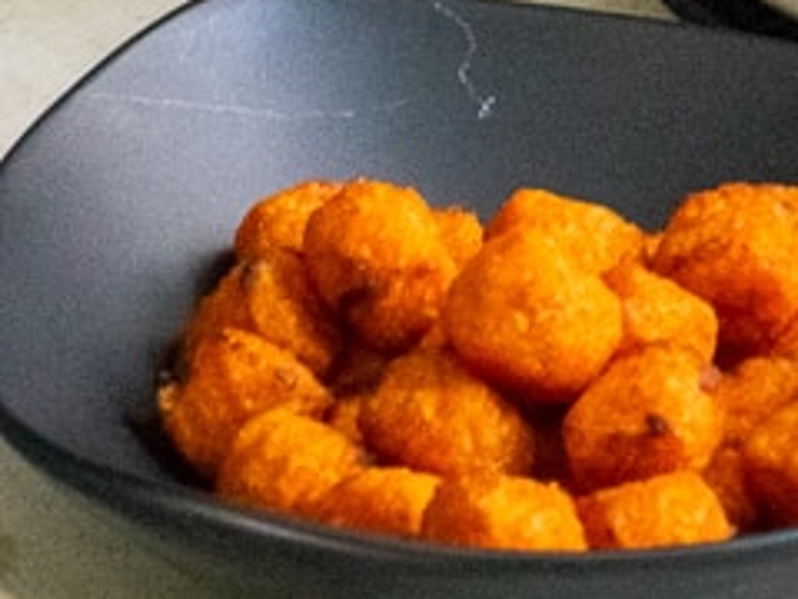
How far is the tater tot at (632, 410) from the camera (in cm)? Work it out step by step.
Edge pixels: (561, 420), (723, 420)
True size ≈ 2.6 cm
Size in pixels = 723 - 561 = 162 px
Focal length ≈ 7980 px
Depth = focal length · true size / size in pixels = 7980 · 2.6 / 162 = 128.1 cm
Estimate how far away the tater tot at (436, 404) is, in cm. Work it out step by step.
Edge pixels: (356, 421), (528, 421)
True size ≈ 2.7 cm
Size in pixels = 528 - 356 = 172 px
Depth = focal length · true size / size in pixels = 7980 · 2.7 / 172 = 125.3 cm
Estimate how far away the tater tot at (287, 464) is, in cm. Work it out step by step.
Edge pixels: (233, 439), (337, 494)
True size ≈ 1.9 cm
Size in pixels = √((337 - 233)² + (494 - 439)²) = 118 px
Depth = focal length · true size / size in pixels = 7980 · 1.9 / 118 = 128.5 cm
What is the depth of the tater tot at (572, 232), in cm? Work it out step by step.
Edge pixels: (500, 207), (643, 256)
True size ≈ 2.5 cm
Size in pixels = √((643 - 500)² + (256 - 207)²) = 151 px
Depth = focal length · true size / size in pixels = 7980 · 2.5 / 151 = 132.1 cm
